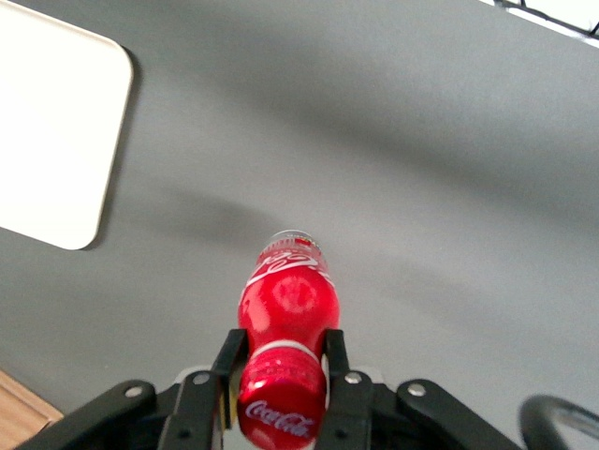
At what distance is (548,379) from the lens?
503 mm

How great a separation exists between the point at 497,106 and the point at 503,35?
0.077m

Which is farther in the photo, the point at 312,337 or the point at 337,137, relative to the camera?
the point at 337,137

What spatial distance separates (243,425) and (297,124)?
366mm

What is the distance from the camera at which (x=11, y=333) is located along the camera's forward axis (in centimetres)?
50.3

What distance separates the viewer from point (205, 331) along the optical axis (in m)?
0.496

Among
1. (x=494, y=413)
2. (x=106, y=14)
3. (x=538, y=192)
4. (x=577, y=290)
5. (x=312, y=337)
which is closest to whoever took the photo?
(x=312, y=337)

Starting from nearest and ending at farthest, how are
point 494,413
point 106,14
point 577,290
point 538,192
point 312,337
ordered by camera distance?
point 312,337, point 106,14, point 538,192, point 577,290, point 494,413

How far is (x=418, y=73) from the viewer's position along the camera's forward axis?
1.355ft

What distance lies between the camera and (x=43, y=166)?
1.464 ft

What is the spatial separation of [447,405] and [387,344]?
42.4cm

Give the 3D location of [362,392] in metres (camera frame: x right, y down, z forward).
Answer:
(0.016, 0.046, 0.100)

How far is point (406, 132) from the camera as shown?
0.429m

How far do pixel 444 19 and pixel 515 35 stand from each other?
83 mm

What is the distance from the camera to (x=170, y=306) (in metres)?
0.488

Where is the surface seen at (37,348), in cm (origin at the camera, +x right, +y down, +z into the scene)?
(-37.8, 17.5, 50.8)

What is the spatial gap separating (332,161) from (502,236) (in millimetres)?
236

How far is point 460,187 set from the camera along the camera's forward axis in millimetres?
443

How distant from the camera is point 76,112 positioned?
1.413 feet

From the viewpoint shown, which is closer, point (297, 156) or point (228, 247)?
point (297, 156)

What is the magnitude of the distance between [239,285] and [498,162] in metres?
0.360

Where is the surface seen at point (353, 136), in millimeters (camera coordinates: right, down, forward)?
(59, -106, 431)

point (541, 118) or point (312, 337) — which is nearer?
point (312, 337)
